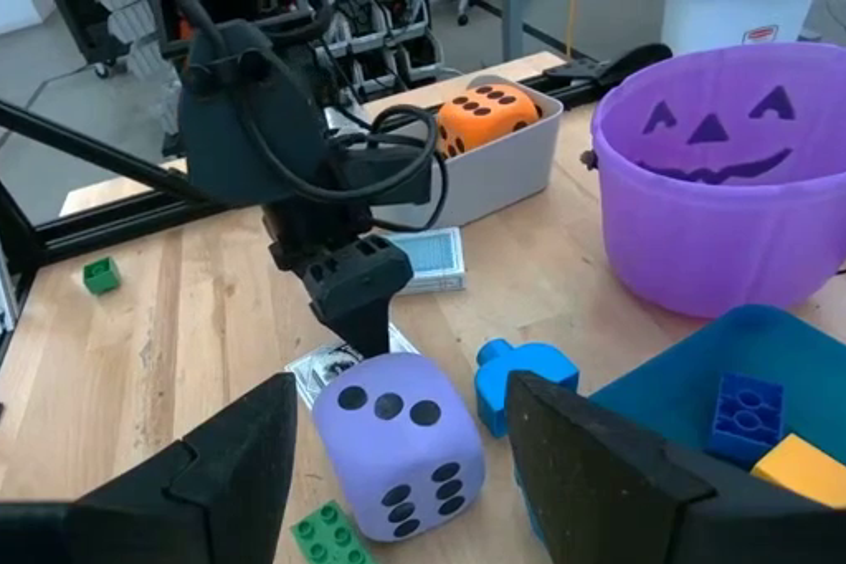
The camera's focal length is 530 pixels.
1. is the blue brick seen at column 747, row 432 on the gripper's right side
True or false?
true
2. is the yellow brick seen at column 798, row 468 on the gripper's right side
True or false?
true
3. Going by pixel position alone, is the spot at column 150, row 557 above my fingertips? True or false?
false
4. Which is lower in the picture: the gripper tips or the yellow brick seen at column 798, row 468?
the yellow brick seen at column 798, row 468
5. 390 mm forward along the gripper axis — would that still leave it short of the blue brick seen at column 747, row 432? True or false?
false
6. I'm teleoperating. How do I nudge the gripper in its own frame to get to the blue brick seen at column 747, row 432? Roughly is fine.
right by 0.22 m, then down by 0.12 m, then forward by 0.16 m
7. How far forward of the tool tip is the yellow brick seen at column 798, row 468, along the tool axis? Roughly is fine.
0.13 m
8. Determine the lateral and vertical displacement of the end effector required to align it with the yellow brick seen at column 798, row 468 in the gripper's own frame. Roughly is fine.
right by 0.22 m, then down by 0.12 m
